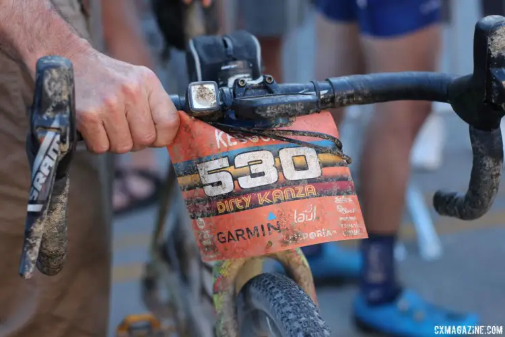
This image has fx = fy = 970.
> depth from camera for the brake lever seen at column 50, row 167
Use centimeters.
84.4
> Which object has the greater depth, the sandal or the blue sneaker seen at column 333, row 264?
sandal
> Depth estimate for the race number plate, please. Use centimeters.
90.9
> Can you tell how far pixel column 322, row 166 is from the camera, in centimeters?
92.2
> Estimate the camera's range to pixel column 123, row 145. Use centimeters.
90.8
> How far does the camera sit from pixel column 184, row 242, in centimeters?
127.8
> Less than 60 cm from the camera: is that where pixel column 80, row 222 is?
No.
